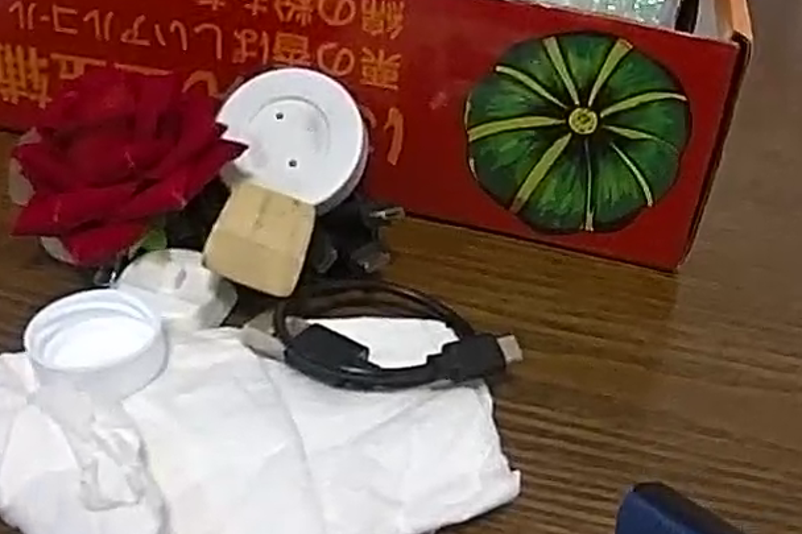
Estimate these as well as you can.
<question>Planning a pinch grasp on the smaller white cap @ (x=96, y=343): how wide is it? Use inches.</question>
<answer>1.2 in</answer>
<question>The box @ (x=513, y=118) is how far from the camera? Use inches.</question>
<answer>9.8 in</answer>
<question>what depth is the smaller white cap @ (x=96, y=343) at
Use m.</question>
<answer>0.204 m</answer>
